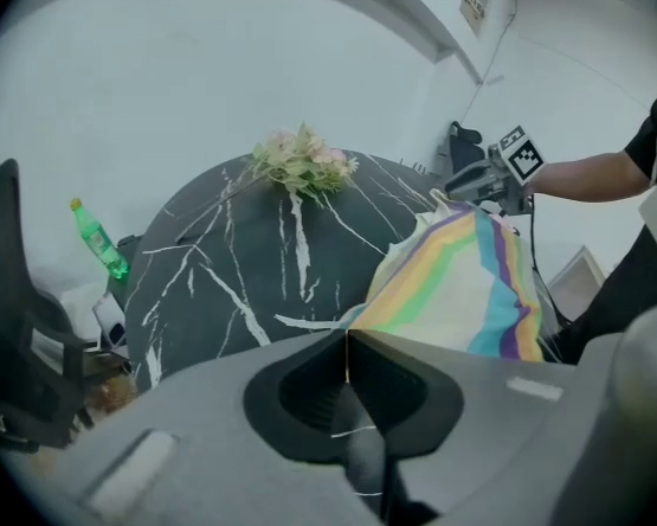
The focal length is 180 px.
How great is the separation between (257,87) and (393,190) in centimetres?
62.3

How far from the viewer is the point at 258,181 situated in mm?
312

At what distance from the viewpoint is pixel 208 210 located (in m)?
0.24

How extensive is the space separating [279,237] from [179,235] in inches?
5.49

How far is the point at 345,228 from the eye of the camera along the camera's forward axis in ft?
0.87

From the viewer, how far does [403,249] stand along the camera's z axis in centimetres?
22.7

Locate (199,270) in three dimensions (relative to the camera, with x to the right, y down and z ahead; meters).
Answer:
(-0.143, 0.011, 0.179)

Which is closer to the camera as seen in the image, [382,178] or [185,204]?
[185,204]

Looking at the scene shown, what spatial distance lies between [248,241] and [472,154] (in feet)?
5.96

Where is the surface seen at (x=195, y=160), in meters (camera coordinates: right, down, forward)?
(-0.509, -0.368, 0.528)

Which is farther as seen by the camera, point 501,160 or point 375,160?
point 375,160

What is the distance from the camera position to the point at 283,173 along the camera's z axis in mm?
258

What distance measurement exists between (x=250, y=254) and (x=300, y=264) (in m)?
0.06

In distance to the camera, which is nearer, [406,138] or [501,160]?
[501,160]

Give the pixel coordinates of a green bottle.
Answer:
(101, 242)

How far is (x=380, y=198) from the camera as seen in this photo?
1.138 ft

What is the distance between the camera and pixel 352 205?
31.0cm

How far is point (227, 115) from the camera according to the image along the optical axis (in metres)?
0.47
